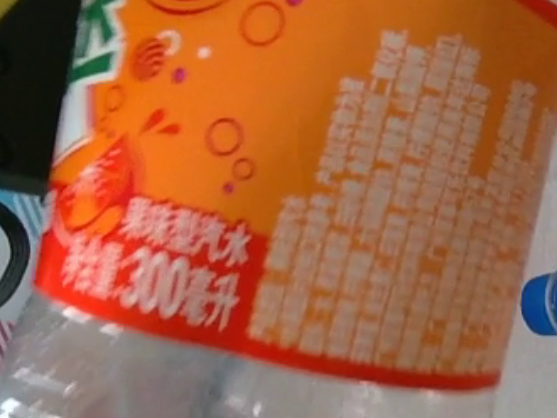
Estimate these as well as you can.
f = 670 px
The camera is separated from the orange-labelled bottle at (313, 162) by 2.5 inches.
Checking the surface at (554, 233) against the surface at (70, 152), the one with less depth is the surface at (70, 152).
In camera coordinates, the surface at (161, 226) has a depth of 2.5 inches.
